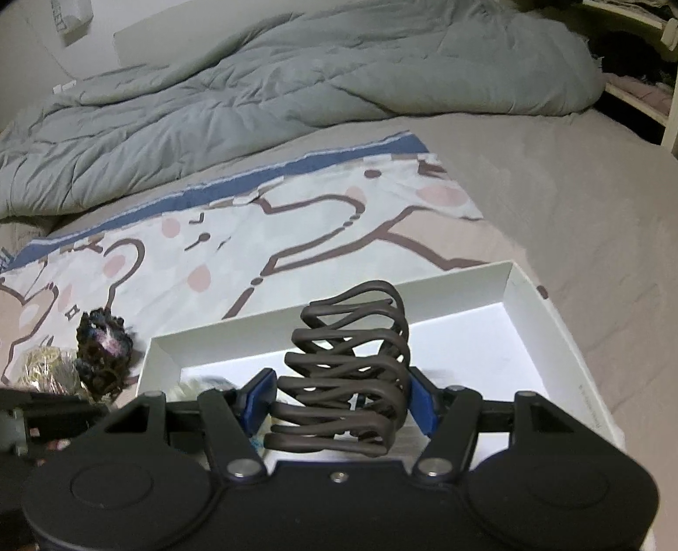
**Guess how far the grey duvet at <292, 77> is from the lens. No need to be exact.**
From the lens, the grey duvet at <292, 77> is about 577 mm away.

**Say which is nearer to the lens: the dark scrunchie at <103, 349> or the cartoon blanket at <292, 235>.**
Of the cartoon blanket at <292, 235> and the dark scrunchie at <103, 349>, the one nearer the lens is the dark scrunchie.

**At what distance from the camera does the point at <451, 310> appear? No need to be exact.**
Along the camera's viewing axis, the point at <451, 310> is 269 mm out.

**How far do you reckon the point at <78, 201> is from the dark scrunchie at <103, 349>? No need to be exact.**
As the crow flies, the point at <78, 201> to the dark scrunchie at <103, 349> is 519 mm.

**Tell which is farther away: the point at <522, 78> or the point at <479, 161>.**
From the camera's viewpoint, the farther of the point at <522, 78> and the point at <479, 161> is the point at <522, 78>.

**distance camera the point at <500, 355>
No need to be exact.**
In camera coordinates, the point at <500, 355> has a depth of 238 mm.

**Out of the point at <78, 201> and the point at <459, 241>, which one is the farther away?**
Of the point at <78, 201> and the point at <459, 241>, the one sitting further away is the point at <78, 201>.

